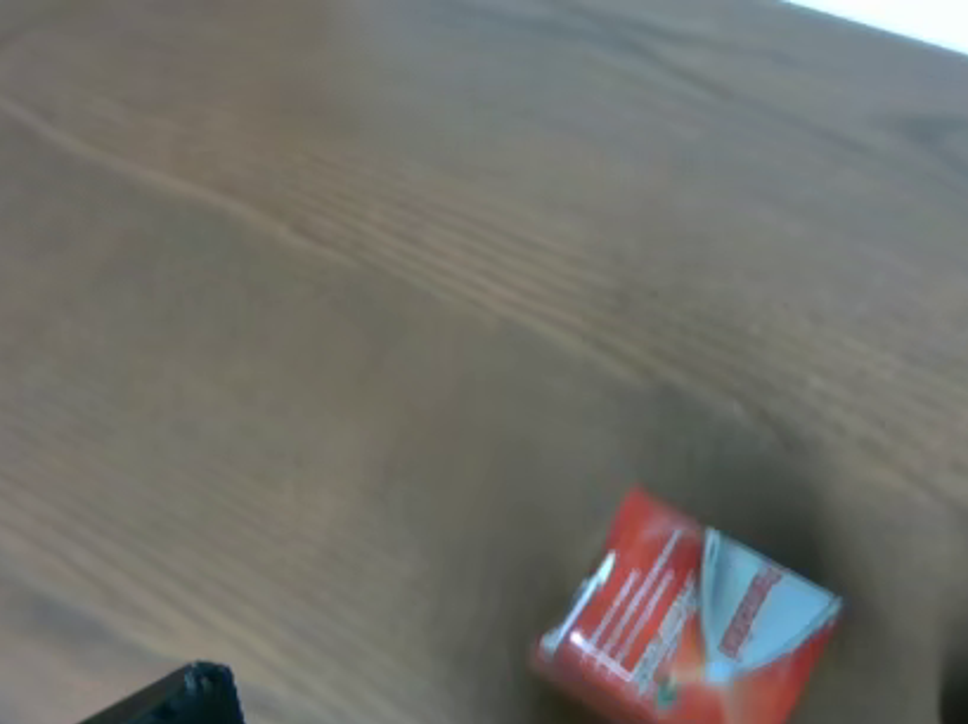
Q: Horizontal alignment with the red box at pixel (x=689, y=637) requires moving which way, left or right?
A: right
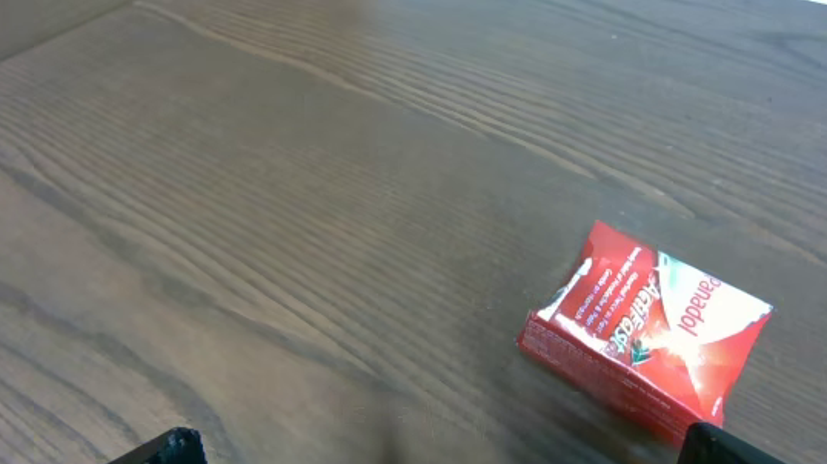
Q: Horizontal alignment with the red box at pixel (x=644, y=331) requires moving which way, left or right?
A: right
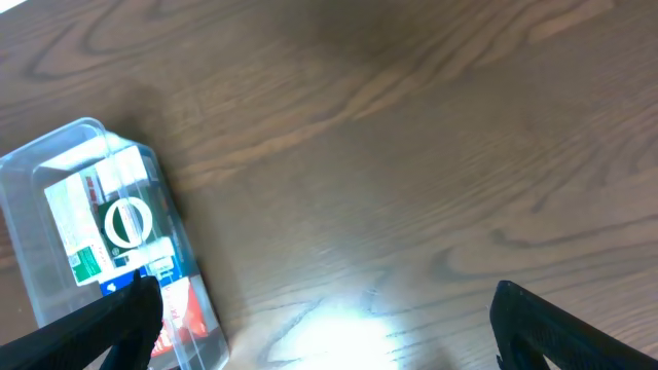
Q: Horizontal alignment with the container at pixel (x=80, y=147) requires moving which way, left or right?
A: left
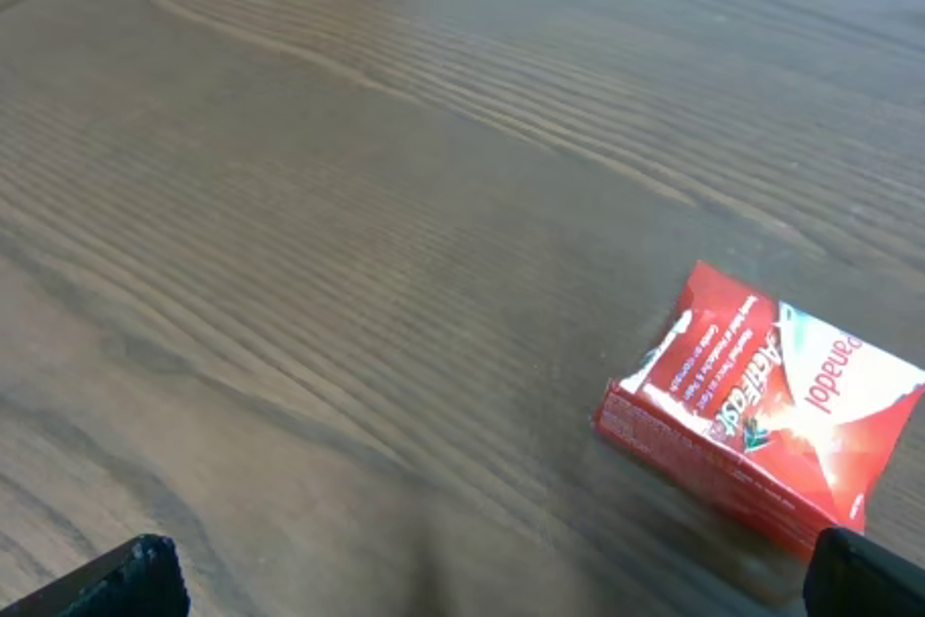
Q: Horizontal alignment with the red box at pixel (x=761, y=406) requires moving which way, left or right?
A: right
